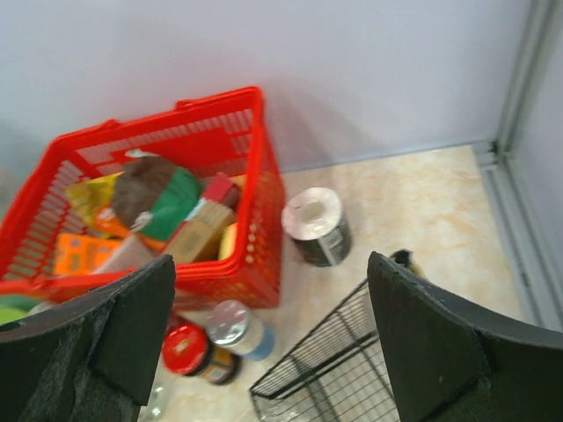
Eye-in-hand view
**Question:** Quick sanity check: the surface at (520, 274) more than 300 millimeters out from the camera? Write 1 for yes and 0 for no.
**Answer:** 1

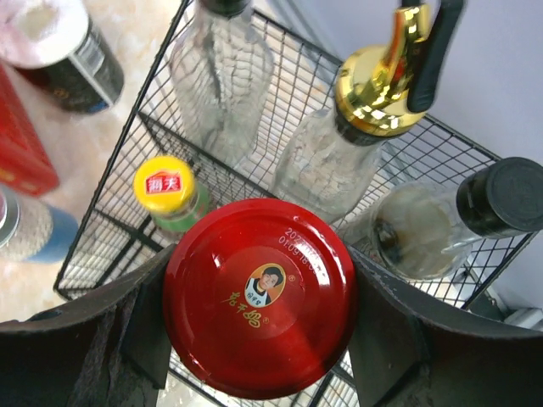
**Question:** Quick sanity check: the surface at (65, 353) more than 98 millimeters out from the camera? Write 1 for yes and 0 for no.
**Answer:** 0

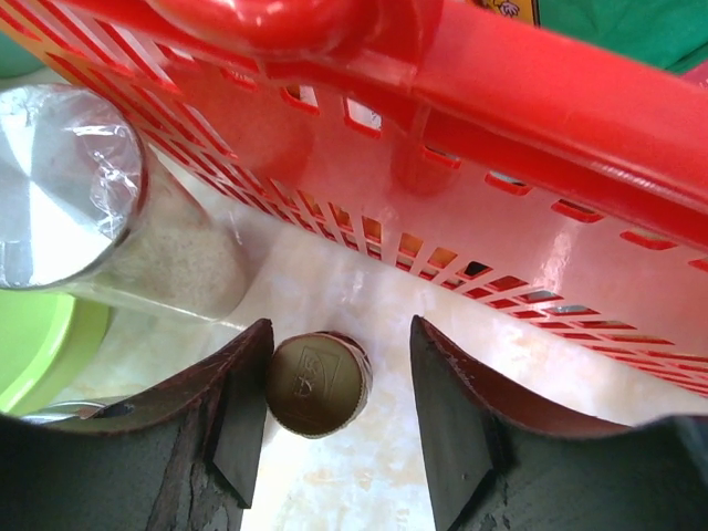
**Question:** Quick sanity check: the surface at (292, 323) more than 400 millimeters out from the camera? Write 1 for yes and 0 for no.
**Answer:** 0

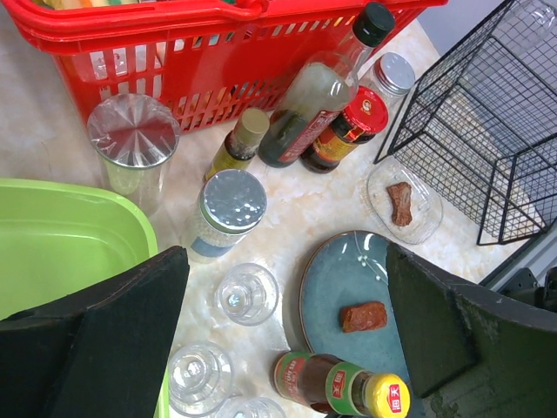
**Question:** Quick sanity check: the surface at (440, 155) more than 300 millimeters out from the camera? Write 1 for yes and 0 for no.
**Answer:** 1

